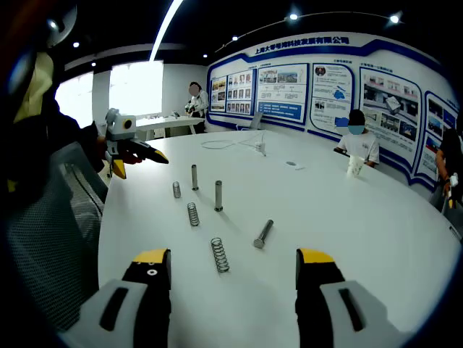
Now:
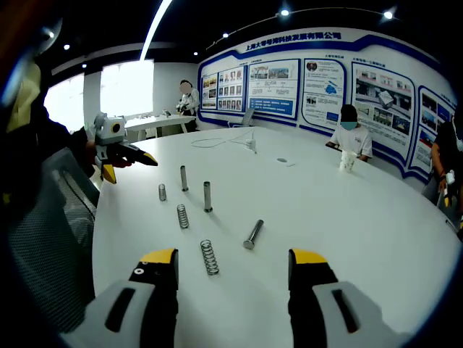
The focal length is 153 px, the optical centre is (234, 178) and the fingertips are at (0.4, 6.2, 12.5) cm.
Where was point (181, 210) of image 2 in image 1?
[191, 208]
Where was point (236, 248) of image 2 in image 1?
[246, 246]
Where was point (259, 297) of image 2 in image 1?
[266, 296]
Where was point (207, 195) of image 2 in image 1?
[218, 194]
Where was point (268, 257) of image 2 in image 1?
[278, 257]
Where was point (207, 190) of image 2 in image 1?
[219, 189]
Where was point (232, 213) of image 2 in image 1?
[242, 213]
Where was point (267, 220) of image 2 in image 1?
[277, 220]
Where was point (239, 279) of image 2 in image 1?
[248, 277]
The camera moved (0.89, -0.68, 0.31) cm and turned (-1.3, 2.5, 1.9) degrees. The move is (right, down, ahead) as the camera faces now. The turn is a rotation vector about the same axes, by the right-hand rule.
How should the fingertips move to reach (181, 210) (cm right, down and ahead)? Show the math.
In image 1: (191, 208)
Lens distortion: small
Without the rotation = (191, 208) rotated by (1.3, -2.5, -1.9) degrees = (185, 206)
Disparity in x = 185 − 181 = 4 px, too small to triangulate
Depth ≈ 25.9 cm
Right of the camera ≈ -9.5 cm
Down from the camera ≈ 5.7 cm
From the fingertips = (right, down, depth) − fingertips = (-9.5, 5.7, 25.9) − (0.4, 6.2, 12.5) = (-9.9, -0.5, 13.4) cm
Is that point where the fingertips would close? no
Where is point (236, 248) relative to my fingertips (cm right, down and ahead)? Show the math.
In image 1: (246, 246)
Lens distortion: small
Without the rotation = (246, 246) rotated by (1.3, -2.5, -1.9) degrees = (241, 241)
Disparity in y = 241 − 248 = -7 px, too small to triangulate
Depth ≈ 20.8 cm
Right of the camera ≈ 0.3 cm
Down from the camera ≈ 10.2 cm
From the fingertips = (right, down, depth) − fingertips = (0.3, 10.2, 20.8) − (0.4, 6.2, 12.5) = (-0.1, 4.0, 8.3) cm
Is that point where the fingertips would close? no
